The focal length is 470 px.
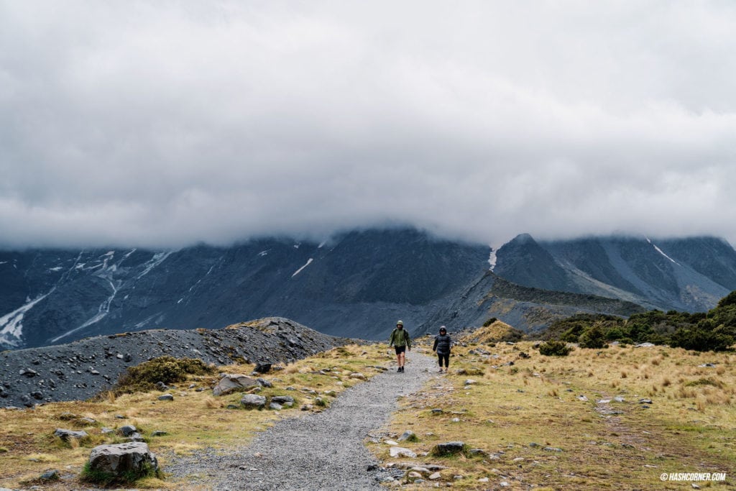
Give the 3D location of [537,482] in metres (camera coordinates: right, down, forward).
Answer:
(3.44, 4.80, 9.57)

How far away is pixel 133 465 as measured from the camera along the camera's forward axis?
30.8ft

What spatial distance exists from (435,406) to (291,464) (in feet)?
29.5

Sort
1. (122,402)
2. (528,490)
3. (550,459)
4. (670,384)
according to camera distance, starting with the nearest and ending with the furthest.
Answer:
(528,490), (550,459), (122,402), (670,384)

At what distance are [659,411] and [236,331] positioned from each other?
35271 millimetres

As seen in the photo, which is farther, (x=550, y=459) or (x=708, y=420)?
(x=708, y=420)

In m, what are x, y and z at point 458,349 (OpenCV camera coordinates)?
(9.97, 11.44, 52.28)

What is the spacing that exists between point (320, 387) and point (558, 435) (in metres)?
11.8

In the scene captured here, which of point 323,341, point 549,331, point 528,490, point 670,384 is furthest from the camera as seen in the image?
point 549,331

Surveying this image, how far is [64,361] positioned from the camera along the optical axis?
28.7 metres

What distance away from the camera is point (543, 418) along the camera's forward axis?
16797 mm

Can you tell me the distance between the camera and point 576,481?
966 cm

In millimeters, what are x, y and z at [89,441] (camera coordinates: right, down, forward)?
(-7292, 5137, 12383)

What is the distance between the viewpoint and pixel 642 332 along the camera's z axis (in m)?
47.6

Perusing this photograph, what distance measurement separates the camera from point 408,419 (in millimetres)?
16578

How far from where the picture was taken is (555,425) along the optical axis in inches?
613

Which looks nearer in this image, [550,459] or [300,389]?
[550,459]

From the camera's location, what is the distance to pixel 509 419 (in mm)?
16438

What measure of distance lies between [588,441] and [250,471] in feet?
30.5

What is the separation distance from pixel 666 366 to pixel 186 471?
28425 millimetres

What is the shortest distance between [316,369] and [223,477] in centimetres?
1863

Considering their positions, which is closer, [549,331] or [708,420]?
[708,420]

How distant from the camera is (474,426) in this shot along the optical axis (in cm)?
1523
